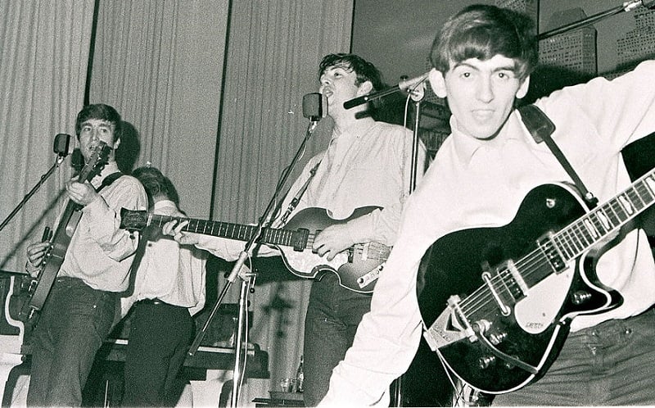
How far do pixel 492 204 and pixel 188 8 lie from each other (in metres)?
5.40

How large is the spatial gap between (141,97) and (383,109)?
7.75ft

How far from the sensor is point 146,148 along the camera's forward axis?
21.1 ft

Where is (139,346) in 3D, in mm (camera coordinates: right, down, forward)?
(-1140, 862, 4301)

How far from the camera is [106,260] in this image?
397 centimetres

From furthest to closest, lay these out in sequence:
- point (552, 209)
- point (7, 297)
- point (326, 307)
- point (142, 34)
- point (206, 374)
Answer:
point (142, 34), point (206, 374), point (7, 297), point (326, 307), point (552, 209)

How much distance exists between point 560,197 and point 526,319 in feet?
1.18

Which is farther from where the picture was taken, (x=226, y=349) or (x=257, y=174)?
(x=257, y=174)

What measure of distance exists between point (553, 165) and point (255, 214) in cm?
518

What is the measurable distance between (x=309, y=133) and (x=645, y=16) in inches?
129

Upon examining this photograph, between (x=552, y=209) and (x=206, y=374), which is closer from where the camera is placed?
(x=552, y=209)

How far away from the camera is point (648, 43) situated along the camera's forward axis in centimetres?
521

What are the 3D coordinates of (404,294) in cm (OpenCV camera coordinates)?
(23, 27, 211)

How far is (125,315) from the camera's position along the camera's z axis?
15.6 feet

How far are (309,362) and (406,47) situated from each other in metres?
4.61

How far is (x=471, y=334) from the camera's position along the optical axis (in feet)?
6.98

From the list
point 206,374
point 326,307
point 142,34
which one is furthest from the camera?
point 142,34

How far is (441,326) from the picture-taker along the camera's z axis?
220 cm

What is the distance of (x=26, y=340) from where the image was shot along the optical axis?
4.46 meters

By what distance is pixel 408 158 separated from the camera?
352 centimetres

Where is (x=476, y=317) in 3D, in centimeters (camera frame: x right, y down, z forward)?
(45, 34, 213)

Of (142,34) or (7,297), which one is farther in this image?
(142,34)

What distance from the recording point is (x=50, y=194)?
5824 mm
